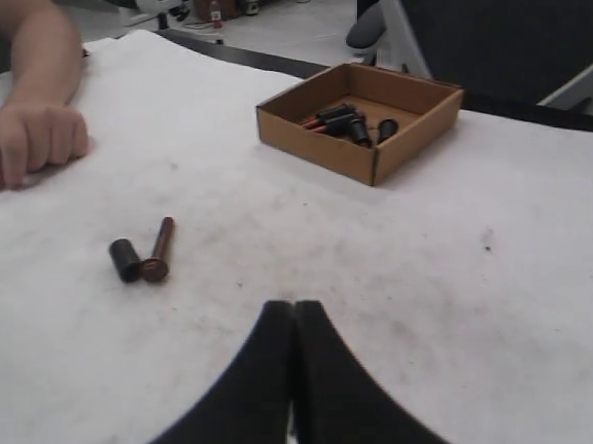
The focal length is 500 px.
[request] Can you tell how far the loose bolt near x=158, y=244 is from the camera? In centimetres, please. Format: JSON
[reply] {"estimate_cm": 39.5}
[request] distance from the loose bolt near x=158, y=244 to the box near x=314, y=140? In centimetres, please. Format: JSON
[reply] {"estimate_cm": 17.7}
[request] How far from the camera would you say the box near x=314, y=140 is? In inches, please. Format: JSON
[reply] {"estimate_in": 18.8}
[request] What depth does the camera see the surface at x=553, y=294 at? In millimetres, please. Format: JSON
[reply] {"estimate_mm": 348}
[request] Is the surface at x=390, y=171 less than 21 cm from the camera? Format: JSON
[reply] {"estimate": false}
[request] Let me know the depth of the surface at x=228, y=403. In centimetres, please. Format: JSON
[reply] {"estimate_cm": 7.6}
